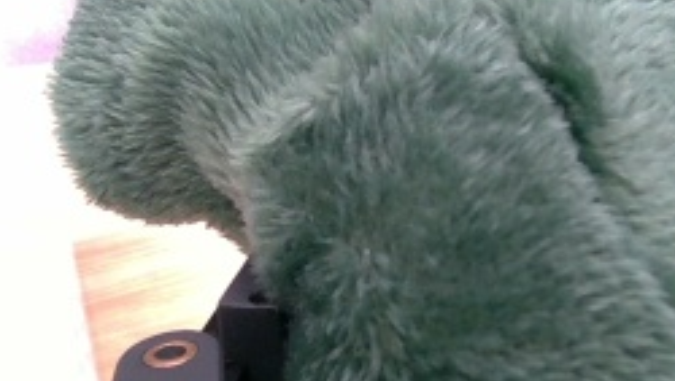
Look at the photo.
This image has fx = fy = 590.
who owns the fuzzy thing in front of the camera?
Can't tell who owns it from the photo.
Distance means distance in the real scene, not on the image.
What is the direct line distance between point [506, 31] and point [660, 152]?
0.9 inches
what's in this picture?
A close-up of a fluffy green plush item filling most of the view, with a black gripper part at the bottom left and a bright, overexposed wood-grain surface behind it.
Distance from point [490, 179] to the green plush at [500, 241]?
0.3 inches
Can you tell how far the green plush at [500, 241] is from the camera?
2.4 inches
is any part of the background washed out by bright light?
Yes, on the left side.
